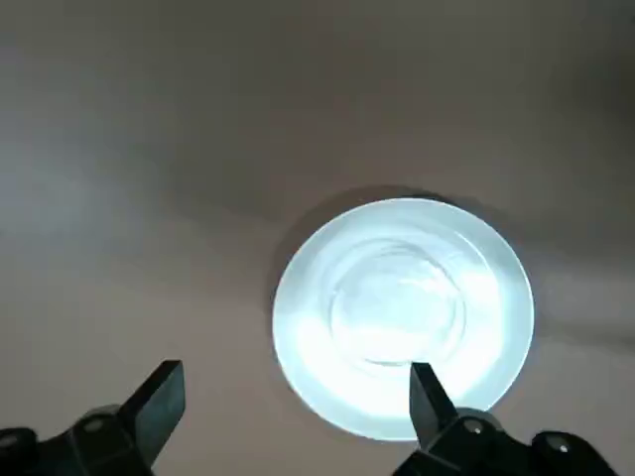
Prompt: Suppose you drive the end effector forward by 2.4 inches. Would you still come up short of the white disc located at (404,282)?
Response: Yes

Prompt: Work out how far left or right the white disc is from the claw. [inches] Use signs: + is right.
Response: +2.7

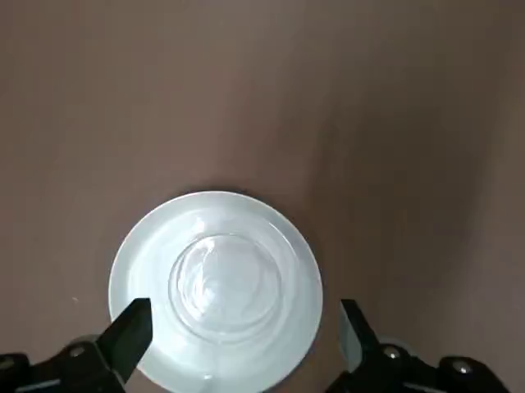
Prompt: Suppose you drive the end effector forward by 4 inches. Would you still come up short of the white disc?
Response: Yes

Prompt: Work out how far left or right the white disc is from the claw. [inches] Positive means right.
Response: -1.0

